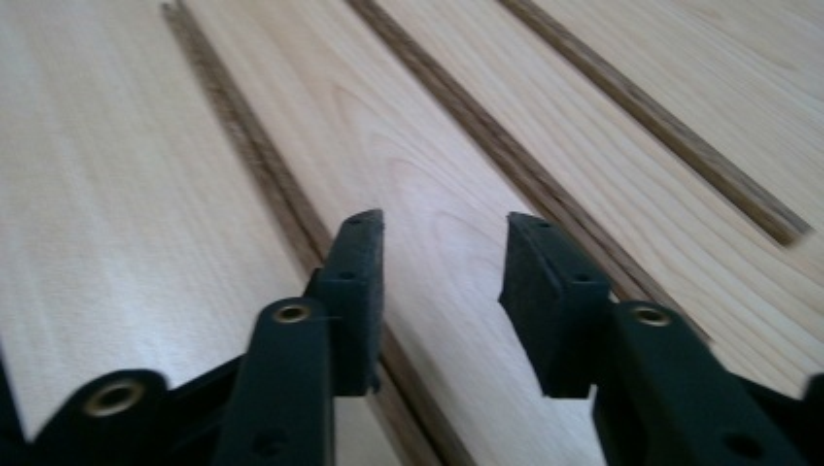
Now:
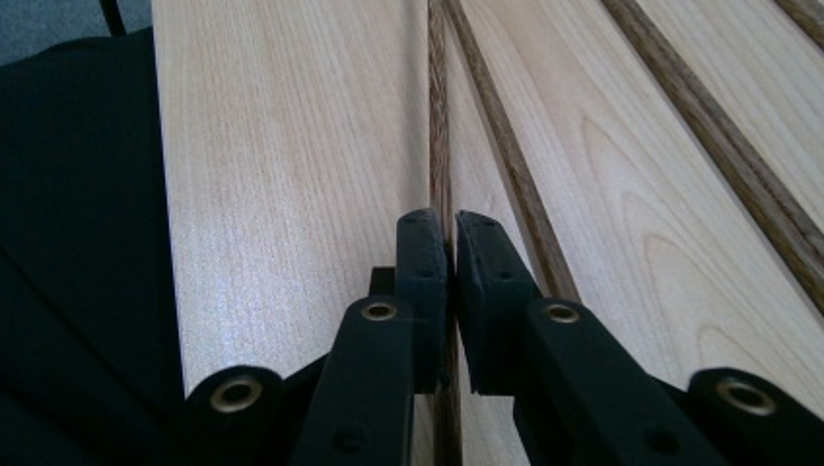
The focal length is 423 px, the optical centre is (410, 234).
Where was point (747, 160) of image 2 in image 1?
[460, 94]
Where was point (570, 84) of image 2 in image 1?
[323, 64]
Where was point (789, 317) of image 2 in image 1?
[494, 193]
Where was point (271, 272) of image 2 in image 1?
[79, 256]
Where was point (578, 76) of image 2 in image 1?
[328, 57]
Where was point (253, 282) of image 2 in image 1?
[64, 268]
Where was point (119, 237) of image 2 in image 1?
out of view
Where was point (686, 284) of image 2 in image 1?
[422, 188]
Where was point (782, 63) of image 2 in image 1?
[481, 23]
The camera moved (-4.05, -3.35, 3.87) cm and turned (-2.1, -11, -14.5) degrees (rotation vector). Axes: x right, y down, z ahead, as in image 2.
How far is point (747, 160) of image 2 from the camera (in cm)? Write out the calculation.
Same point in image 1: (460, 94)
Lens distortion: small
Without the rotation = (460, 94) rotated by (2.1, 11, 14.5) degrees = (584, 98)
Parallax in x = 584 - 747 = -163 px
Pixels from centre = 584 - 410 = 174 px
Depth = (focal length * move right - pixels from centre * move ahead) / parallax = (423 * (-4.05) - 174 * 3.87) / (-163) = (-1713.15 - 673.38) / (-163) = -2386.53 / (-163) = 14.6 cm
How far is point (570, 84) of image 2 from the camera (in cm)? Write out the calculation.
Same point in image 1: (323, 64)
Lens distortion: small
Without the rotation = (323, 64) rotated by (2.1, 11, 14.5) degrees = (451, 42)
Parallax in x = 451 - 570 = -119 px
Pixels from centre = 451 - 410 = 41 px
Depth = (focal length * move right - pixels from centre * move ahead) / parallax = (423 * (-4.05) - 41 * 3.87) / (-119) = (-1713.15 - 158.67) / (-119) = -1871.82 / (-119) = 15.7 cm
